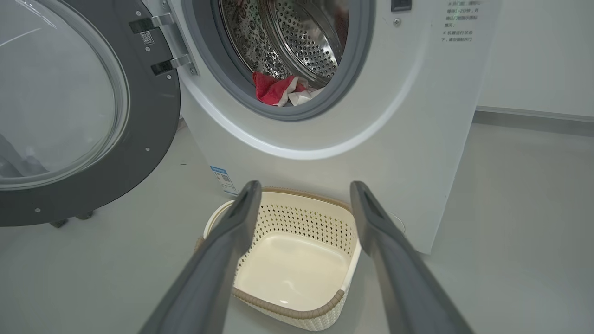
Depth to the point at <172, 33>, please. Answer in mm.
391 millimeters
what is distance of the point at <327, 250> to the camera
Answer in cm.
49 centimeters
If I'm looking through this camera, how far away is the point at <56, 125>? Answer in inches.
13 inches
